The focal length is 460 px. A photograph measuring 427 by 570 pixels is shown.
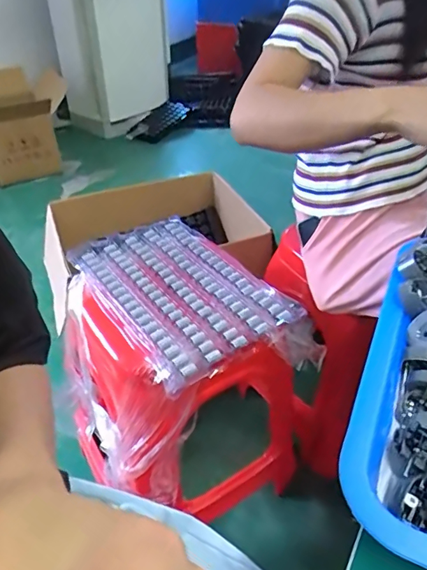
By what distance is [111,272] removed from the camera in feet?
2.566

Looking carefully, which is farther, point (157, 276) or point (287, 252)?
point (287, 252)

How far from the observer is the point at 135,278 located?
77.8 cm

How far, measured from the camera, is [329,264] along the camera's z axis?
0.795 metres

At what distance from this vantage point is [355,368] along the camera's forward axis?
0.835 meters

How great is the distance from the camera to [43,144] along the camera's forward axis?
228.4 centimetres

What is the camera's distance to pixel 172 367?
2.053ft

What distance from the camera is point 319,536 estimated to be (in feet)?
3.015

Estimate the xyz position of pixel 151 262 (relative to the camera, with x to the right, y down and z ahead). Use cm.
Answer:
(-10.9, -4.0, 81.0)

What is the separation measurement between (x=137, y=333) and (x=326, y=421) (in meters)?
0.458

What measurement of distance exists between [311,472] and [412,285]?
85.6cm

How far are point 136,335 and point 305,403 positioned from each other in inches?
19.85

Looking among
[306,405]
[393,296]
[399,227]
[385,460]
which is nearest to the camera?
[385,460]

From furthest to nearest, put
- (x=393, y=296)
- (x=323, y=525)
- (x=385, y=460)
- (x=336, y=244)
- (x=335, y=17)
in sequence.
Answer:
(x=323, y=525)
(x=336, y=244)
(x=335, y=17)
(x=393, y=296)
(x=385, y=460)

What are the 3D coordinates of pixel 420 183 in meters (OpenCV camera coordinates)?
(0.330, -0.161, 0.726)

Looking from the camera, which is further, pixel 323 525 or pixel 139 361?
pixel 323 525

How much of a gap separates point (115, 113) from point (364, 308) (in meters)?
2.386

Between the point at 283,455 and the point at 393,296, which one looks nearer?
the point at 393,296

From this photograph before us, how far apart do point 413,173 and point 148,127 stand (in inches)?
91.85

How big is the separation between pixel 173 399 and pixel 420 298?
1.301 feet

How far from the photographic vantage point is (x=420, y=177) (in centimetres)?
73.2

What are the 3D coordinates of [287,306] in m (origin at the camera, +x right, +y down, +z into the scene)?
(0.116, 0.034, 0.718)

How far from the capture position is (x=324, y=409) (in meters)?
0.904
